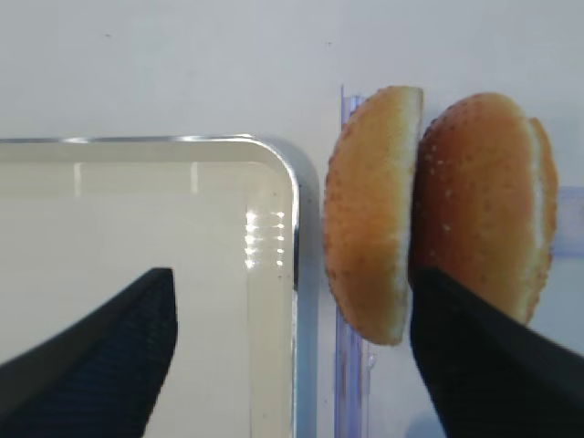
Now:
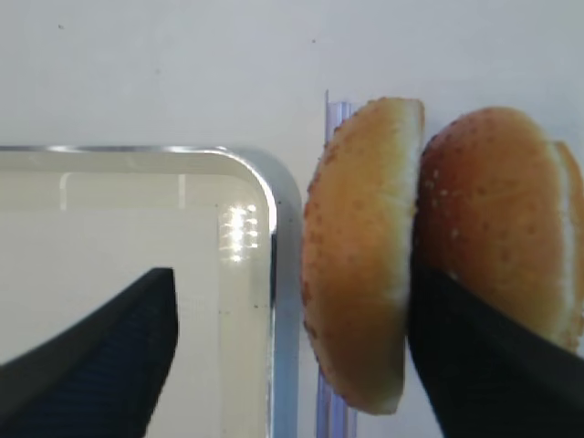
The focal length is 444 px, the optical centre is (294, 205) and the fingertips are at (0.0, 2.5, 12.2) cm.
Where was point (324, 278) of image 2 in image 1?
[342, 228]
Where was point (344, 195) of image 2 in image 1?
[358, 161]
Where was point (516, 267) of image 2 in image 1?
[496, 215]
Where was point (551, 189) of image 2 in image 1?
[524, 153]
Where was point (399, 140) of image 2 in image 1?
[402, 117]
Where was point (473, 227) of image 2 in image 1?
[462, 187]
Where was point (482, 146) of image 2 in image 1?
[471, 123]
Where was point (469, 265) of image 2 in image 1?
[459, 217]
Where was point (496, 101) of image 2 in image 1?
[487, 89]
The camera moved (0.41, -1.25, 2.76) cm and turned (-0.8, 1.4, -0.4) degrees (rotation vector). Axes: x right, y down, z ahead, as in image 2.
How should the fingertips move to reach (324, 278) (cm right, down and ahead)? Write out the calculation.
Match in image 1: (342, 228)
Lens distortion: small
Without the rotation = (342, 228) rotated by (0.8, -1.4, 0.4) degrees = (331, 222)
Disparity in y = 222 - 278 = -56 px
Pixels from centre = 222 - 205 = 17 px
Depth = (focal length · move down - pixels from centre · move ahead) / disparity = (444 · (-1.25) - 17 · 2.76) / (-56) = (-555 - 46.92) / (-56) = -601.92 / (-56) = 10.7 cm
Right of the camera = (x - centre x) · depth / focal length = (324 - 294) · 10.7 / 444 = 0.7 cm
Down from the camera = (y - centre y) · depth / focal length = (278 - 205) · 10.7 / 444 = 1.8 cm
From the fingertips = (right, down, depth) - fingertips = (0.7, 1.8, 10.7) - (0.0, 2.5, 12.2) = (0.7, -0.7, -1.5) cm
Between the fingers? maybe
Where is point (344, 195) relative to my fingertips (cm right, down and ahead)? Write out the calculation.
Match in image 1: (358, 161)
Lens distortion: small
Without the rotation = (358, 161) rotated by (0.8, -1.4, 0.4) degrees = (347, 155)
Disparity in y = 155 - 195 = -40 px
Pixels from centre = 155 - 205 = -50 px
Depth = (focal length · move down - pixels from centre · move ahead) / disparity = (444 · (-1.25) - (-50) · 2.76) / (-40) = (-555 - (-138)) / (-40) = -417 / (-40) = 10.4 cm
Right of the camera = (x - centre x) · depth / focal length = (344 - 294) · 10.4 / 444 = 1.2 cm
Down from the camera = (y - centre y) · depth / focal length = (195 - 205) · 10.4 / 444 = -0.2 cm
From the fingertips = (right, down, depth) - fingertips = (1.2, -0.2, 10.4) - (0.0, 2.5, 12.2) = (1.2, -2.7, -1.8) cm
Between the fingers? no
